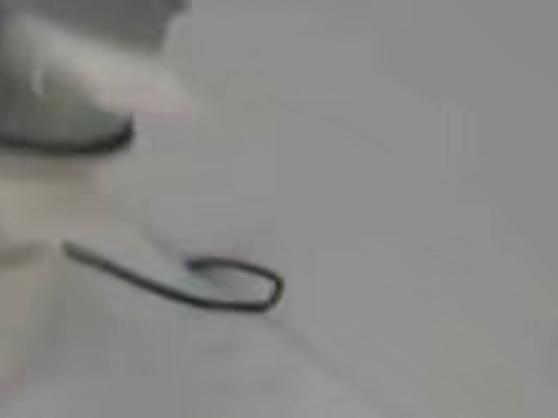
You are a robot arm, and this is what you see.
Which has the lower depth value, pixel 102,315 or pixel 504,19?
pixel 102,315
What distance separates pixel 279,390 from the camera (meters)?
0.580 m
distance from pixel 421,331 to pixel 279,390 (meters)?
0.126 m
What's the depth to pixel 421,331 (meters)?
0.638 m
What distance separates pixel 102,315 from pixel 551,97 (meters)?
0.337 m
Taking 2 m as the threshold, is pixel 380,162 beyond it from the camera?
no
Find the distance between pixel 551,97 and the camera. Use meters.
0.598 m
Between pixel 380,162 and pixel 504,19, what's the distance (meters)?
0.131 m
